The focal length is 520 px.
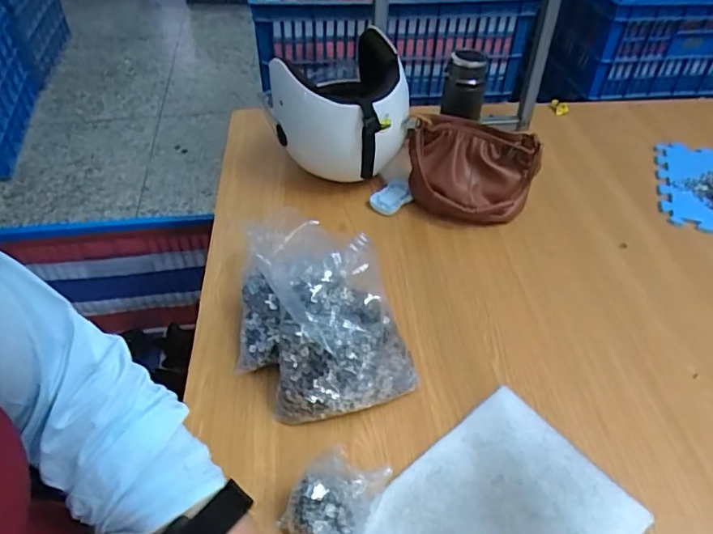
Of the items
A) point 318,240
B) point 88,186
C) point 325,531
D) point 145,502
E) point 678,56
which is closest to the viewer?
point 145,502

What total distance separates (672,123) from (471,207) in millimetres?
562

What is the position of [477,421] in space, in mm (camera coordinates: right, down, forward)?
(147, 189, 636)

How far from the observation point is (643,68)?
156.6 cm

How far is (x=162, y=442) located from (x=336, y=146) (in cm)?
66.2

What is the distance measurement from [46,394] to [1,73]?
2.362 metres

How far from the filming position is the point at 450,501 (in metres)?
0.571

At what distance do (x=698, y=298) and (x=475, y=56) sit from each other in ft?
1.738

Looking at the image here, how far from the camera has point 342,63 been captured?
1.498 metres

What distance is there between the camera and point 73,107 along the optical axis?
8.101 ft

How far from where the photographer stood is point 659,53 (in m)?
1.525

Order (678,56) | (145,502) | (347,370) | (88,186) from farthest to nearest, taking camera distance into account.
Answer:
(88,186) > (678,56) > (347,370) > (145,502)

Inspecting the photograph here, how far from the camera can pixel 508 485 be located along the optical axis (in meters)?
0.587

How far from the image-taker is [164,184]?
2100mm

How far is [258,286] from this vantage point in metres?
0.693

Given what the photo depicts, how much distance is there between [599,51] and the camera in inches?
59.15

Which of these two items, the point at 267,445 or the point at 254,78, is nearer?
the point at 267,445

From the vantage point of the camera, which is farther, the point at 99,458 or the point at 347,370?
the point at 347,370

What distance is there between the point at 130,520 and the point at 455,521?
36.6cm

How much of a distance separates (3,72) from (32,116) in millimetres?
243

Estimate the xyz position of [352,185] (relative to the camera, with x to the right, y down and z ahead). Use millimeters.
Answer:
(-8, -150, 966)

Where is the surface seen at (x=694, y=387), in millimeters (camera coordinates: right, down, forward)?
(443, 157, 685)

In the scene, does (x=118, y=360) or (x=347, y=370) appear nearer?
(x=118, y=360)
